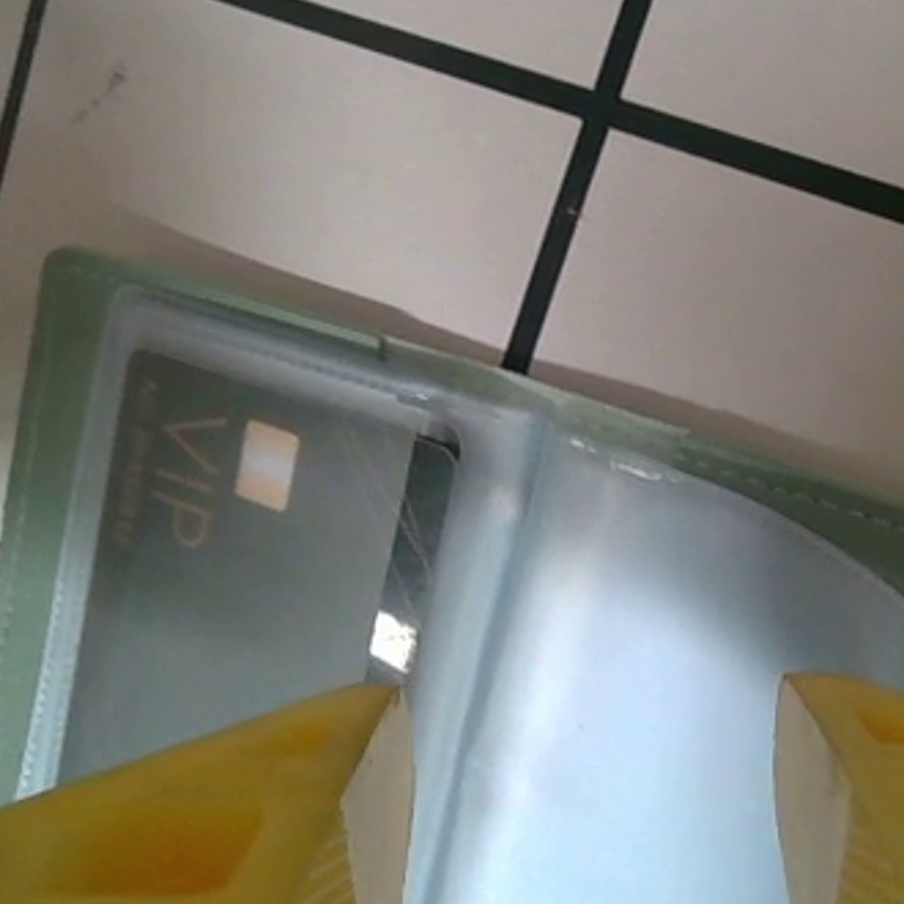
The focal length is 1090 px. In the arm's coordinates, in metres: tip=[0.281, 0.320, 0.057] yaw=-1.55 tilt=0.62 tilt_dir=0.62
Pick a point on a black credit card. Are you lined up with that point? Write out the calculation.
Black credit card: pixel (272, 519)
Where the gripper would land if it went straight down: (723, 622)
Gap right in the image ~ -0.068 m
Gap up in the image ~ 0.011 m
Image right, in the arm's axes = (cos(yaw), sin(yaw)) = (cos(-1.55), sin(-1.55)) = (0.021, -1.000)
Image up, in the arm's axes = (-sin(yaw), cos(yaw)) = (1.000, 0.021)
Move = gap right * image right + gap up * image up = -0.068 * (0.021, -1.000) + 0.011 * (1.000, 0.021) = (0.010, 0.068) m
Goal = tip + move = (0.281, 0.320) + (0.010, 0.068) = (0.291, 0.388) m
Distance to move = sqrt(0.010**2 + 0.068**2) = 0.069 m
Lined up (within 0.02 m)? 0.069 >= 0.02, so no
